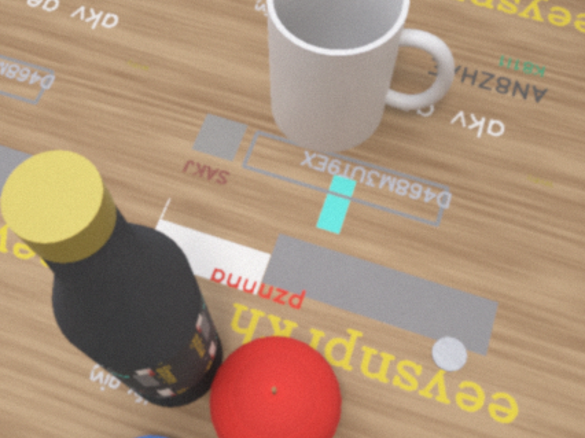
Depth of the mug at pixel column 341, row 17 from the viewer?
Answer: 45.2 cm
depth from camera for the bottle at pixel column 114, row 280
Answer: 23.2 cm
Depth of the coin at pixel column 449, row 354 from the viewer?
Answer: 40.9 cm
